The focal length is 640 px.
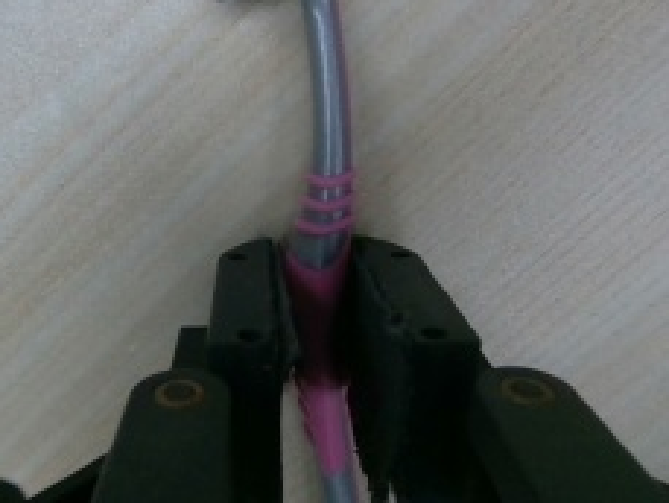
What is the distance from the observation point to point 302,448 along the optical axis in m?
0.102

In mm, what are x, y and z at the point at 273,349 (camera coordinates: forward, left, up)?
(71, 7, -11)

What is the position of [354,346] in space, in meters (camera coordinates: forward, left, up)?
(0.090, -0.003, -0.013)

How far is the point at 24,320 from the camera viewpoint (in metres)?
0.106

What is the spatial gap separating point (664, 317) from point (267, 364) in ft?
0.258

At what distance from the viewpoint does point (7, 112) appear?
0.095 m

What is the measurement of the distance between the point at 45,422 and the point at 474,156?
0.293ft

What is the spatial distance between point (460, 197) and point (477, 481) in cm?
4.8

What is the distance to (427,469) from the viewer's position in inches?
3.00

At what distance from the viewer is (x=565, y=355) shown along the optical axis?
11.7 cm

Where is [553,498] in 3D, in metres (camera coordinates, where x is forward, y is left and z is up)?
(0.057, -0.018, -0.021)

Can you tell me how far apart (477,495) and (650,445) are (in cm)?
6.7

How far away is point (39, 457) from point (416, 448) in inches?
3.07

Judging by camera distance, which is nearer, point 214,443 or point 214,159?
point 214,443

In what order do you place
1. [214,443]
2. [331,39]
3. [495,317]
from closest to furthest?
[214,443], [331,39], [495,317]

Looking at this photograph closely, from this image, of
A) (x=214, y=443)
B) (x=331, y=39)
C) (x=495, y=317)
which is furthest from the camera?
(x=495, y=317)

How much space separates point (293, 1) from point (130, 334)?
62mm

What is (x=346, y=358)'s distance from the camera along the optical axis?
93 millimetres

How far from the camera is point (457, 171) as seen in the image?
0.105 metres

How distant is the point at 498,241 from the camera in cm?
10.9

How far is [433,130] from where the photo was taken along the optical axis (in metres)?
0.102

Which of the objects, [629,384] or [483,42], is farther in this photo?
[629,384]
